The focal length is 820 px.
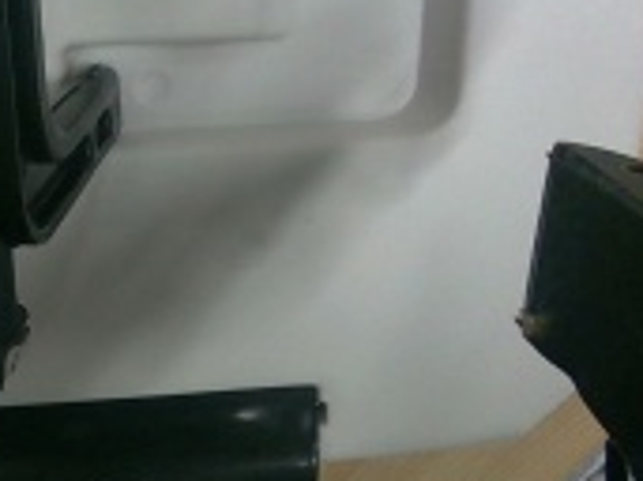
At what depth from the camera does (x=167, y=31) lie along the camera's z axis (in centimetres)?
11.4

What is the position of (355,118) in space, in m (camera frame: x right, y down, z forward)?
(0.005, -0.019, 0.128)

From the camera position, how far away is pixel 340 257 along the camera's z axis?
0.135 metres

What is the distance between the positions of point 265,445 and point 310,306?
25 mm

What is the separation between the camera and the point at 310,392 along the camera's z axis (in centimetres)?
14.3

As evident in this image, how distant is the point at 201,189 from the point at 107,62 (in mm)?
24

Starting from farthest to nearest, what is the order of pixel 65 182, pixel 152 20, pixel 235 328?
pixel 235 328 > pixel 152 20 > pixel 65 182

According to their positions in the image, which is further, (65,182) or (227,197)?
(227,197)

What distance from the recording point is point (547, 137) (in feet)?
0.442

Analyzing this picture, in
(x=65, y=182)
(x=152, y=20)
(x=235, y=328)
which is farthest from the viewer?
(x=235, y=328)

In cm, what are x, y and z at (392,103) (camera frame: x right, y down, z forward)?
(1.1, -2.1, 12.8)

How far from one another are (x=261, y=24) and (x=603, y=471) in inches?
5.49

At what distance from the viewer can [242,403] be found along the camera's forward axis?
14.0 cm

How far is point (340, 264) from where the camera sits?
135 mm

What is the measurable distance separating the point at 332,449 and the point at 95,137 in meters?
0.084

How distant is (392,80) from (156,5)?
38mm

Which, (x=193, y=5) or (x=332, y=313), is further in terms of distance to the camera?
(x=332, y=313)

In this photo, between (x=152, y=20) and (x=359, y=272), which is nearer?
(x=152, y=20)

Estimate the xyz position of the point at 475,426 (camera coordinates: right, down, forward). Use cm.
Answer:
(2.7, 3.3, 15.6)

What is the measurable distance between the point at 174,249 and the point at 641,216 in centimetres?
6.8

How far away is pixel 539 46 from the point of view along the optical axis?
128 millimetres

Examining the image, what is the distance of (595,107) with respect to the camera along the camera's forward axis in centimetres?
13.4

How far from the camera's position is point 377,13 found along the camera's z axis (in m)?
0.122
